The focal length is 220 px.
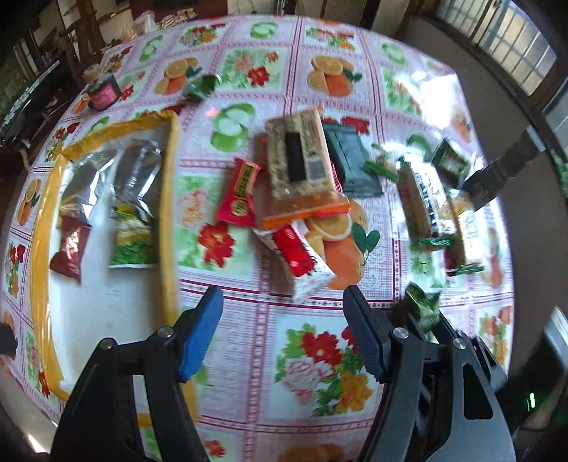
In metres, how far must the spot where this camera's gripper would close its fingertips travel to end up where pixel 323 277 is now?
0.045

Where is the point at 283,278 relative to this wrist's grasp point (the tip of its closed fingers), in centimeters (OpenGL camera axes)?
(0.1, -0.1, -4.5)

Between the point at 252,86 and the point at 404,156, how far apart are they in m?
0.219

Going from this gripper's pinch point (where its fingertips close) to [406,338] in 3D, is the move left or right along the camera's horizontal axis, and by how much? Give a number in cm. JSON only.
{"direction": "right", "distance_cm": 4.9}

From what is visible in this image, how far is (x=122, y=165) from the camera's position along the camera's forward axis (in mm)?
174

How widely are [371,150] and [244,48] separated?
25.3 cm

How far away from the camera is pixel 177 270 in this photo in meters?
0.169

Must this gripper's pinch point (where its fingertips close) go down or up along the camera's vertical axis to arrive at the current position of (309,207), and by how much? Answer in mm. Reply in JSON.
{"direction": "up", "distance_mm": 56}

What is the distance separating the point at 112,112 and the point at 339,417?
1.625 ft

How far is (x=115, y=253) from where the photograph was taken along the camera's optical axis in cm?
14.8

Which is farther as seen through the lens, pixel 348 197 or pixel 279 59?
pixel 279 59

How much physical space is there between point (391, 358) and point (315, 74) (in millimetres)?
322

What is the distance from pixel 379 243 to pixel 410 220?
51 mm

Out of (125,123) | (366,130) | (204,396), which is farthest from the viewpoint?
(366,130)

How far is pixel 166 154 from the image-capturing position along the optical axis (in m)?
0.158

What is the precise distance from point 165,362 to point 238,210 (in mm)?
139

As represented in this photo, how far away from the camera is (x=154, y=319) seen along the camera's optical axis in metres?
0.151

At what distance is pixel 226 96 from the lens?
241mm

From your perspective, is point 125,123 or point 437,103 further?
point 437,103

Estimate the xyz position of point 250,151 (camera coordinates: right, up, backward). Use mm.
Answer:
(-32, 85, -211)

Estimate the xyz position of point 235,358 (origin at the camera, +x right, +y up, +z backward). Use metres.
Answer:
(-0.037, -0.098, -0.151)

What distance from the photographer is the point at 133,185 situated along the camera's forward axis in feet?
0.543

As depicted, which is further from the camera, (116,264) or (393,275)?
(393,275)

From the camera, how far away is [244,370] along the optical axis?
0.486 ft

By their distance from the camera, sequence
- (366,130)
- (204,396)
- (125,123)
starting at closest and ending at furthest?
(204,396)
(125,123)
(366,130)

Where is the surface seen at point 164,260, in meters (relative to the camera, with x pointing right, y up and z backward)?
(-0.081, -0.018, -0.133)

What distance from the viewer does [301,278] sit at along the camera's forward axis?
0.525ft
